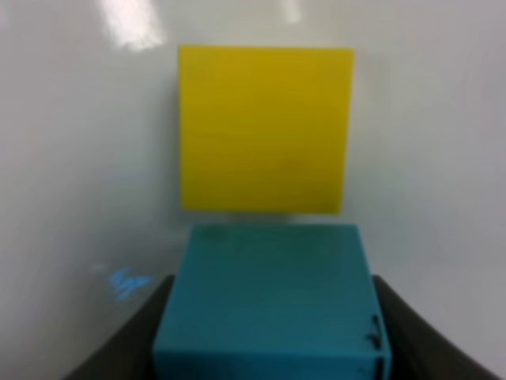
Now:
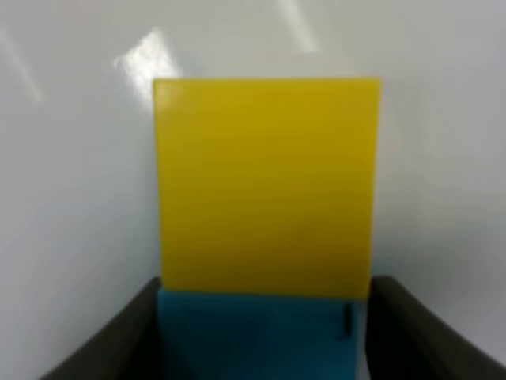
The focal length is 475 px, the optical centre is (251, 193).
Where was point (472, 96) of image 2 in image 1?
[412, 67]
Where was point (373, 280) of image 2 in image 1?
on the gripper
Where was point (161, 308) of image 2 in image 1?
on the gripper
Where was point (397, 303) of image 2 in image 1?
on the gripper
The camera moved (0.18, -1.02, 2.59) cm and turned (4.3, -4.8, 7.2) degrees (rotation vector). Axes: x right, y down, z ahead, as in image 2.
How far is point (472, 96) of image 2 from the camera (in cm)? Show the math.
Same point in image 1: (412, 67)
Lens distortion: small
Corrected for the turn = (412, 67) rotated by (-4.3, 4.8, -7.2) degrees = (439, 79)
Disparity in x = 439 - 472 = -33 px
Pixels from centre = 439 - 251 = 188 px
Depth = (focal length * move right - pixels from centre * move ahead) / disparity = (475 * 0.18 - 188 * 2.59) / (-33) = (85.5 - 486.92) / (-33) = -401.42 / (-33) = 12.2 cm
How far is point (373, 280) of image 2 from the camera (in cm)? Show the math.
Same point in image 1: it moves with the camera, so can't triangulate
Depth: about 11.2 cm
